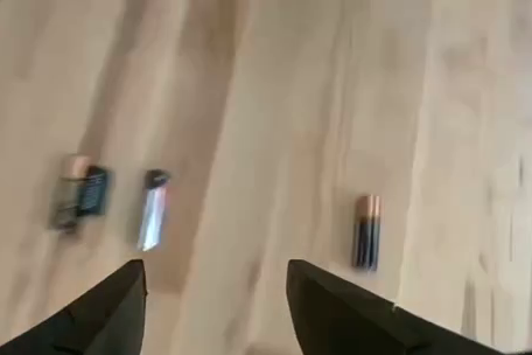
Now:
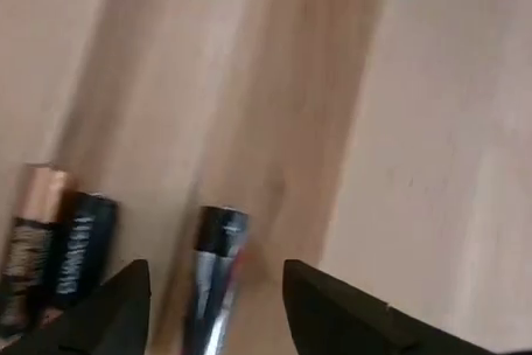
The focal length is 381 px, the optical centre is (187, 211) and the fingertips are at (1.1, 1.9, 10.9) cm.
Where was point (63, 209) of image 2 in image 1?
[88, 171]
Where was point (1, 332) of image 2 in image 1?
[61, 226]
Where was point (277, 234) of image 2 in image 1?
[183, 185]
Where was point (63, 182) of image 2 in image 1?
[87, 160]
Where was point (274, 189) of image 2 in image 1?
[183, 163]
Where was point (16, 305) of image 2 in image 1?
[67, 215]
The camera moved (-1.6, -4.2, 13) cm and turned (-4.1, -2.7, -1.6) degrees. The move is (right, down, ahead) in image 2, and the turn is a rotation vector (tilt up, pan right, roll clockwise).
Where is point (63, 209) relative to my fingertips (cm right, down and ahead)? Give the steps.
Same point in image 1: (88, 171)
Lens distortion: small
Without the rotation = (88, 171) rotated by (4.1, 2.7, 1.6) degrees = (108, 141)
Parallax in y = 141 - 209 = -68 px
Pixels from centre = 141 - 211 = -70 px
Depth = (focal length * move down - pixels from centre * move ahead) / parallax = (381 * (-4.2) - (-70) * 13) / (-68) = (-1600.2 - (-910)) / (-68) = -690.2 / (-68) = 10.2 cm
Right of the camera = (x - centre x) * depth / focal length = (63 - 187) * 10.2 / 381 = -3.3 cm
Down from the camera = (y - centre y) * depth / focal length = (209 - 211) * 10.2 / 381 = -0.1 cm
Offset = (right, down, depth) - fingertips = (-3.3, -0.1, 10.2) - (1.1, 1.9, 10.9) = (-4.4, -2.0, -0.7) cm
Is that point where the fingertips would close? no
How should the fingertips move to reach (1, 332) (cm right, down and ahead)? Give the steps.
Same point in image 1: (61, 226)
Lens distortion: small
Without the rotation = (61, 226) rotated by (4.1, 2.7, 1.6) degrees = (81, 195)
Parallax in y = 195 - 332 = -137 px
Pixels from centre = 195 - 211 = -16 px
Depth = (focal length * move down - pixels from centre * move ahead) / parallax = (381 * (-4.2) - (-16) * 13) / (-137) = (-1600.2 - (-208)) / (-137) = -1392.2 / (-137) = 10.2 cm
Right of the camera = (x - centre x) * depth / focal length = (1 - 187) * 10.2 / 381 = -5.0 cm
Down from the camera = (y - centre y) * depth / focal length = (332 - 211) * 10.2 / 381 = 3.2 cm
Offset = (right, down, depth) - fingertips = (-5.0, 3.2, 10.2) - (1.1, 1.9, 10.9) = (-6.1, 1.3, -0.7) cm
Is that point where the fingertips would close? no
